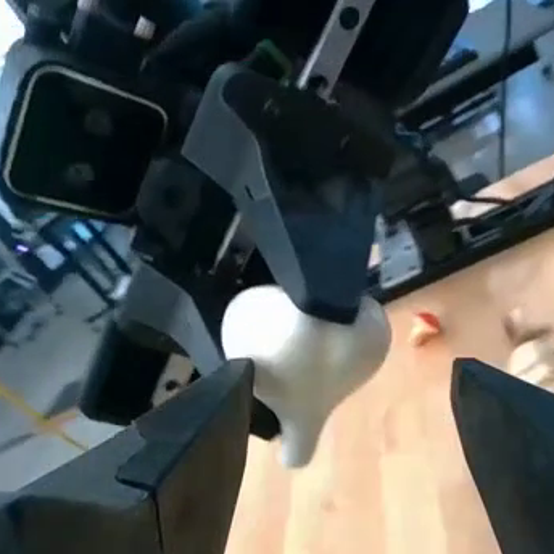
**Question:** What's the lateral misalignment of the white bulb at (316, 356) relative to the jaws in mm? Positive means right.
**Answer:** -9

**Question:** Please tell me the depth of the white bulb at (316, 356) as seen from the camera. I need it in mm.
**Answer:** 106

